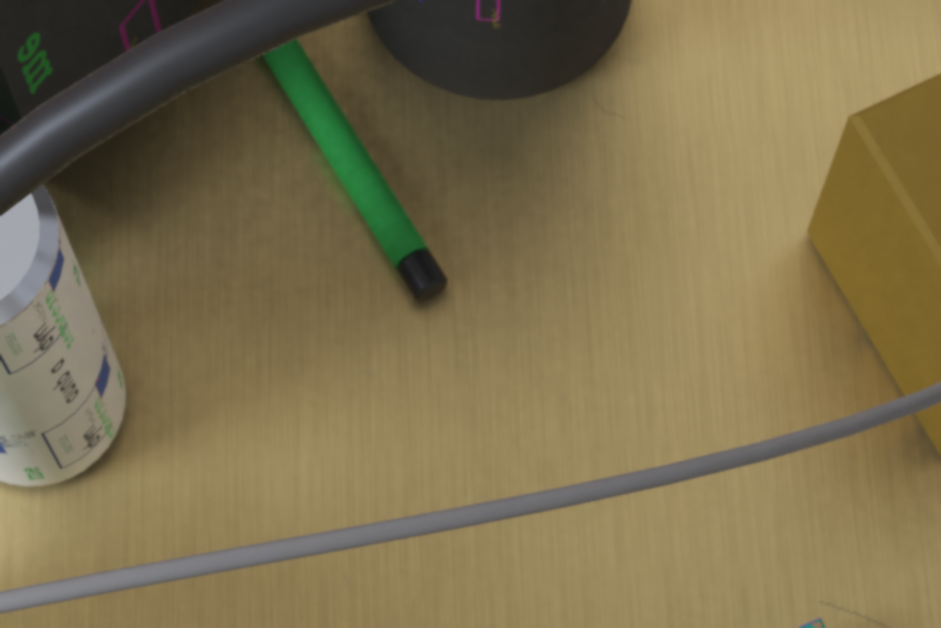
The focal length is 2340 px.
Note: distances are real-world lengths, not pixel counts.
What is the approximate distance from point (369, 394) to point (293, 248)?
0.174ft

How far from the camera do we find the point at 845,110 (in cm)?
73.8

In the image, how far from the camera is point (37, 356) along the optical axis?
0.603 m

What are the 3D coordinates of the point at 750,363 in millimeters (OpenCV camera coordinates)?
(85, 15, 709)

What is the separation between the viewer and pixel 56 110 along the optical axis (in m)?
0.376

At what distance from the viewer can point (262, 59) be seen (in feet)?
2.439

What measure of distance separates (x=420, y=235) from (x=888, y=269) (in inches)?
5.62

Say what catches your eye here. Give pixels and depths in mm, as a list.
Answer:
- marker [357,171]: 717 mm

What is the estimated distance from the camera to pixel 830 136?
28.94 inches

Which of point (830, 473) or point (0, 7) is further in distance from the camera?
point (830, 473)

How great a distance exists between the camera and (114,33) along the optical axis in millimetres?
706

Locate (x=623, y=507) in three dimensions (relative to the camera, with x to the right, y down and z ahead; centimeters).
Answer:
(4.5, 5.7, 69.3)

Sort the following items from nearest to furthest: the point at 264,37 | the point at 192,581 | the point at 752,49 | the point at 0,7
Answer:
the point at 264,37 → the point at 0,7 → the point at 192,581 → the point at 752,49

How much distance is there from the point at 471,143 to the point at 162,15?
104 mm

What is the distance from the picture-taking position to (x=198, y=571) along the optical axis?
1.453ft

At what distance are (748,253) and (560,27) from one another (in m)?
0.091

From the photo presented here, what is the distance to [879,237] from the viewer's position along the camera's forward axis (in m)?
0.663

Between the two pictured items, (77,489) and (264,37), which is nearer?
(264,37)
